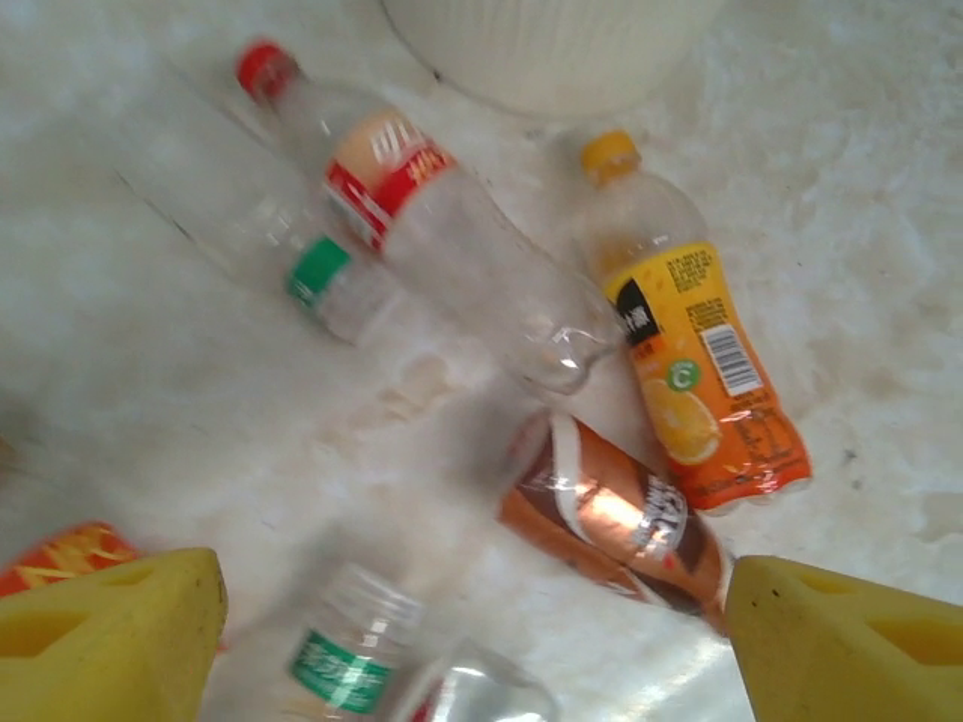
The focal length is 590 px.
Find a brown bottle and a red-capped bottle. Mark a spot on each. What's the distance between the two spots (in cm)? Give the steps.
Brown bottle: pixel (610, 519), depth ~ 24.8 cm
Red-capped bottle: pixel (394, 166), depth ~ 27.7 cm
Offset across the image ~ 18.4 cm
Depth offset = 27.7 - 24.8 = 2.9 cm
Total distance = sqrt(offset across the image**2 + depth offset**2) = sqrt(18.4**2 + 2.9**2) = 18.6 cm
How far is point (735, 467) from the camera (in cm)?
26.1
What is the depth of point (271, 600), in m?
0.28
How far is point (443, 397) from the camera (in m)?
0.31
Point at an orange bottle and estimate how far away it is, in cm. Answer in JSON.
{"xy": [700, 369], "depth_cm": 27.5}
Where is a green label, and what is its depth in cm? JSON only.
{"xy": [339, 662], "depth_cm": 22.8}
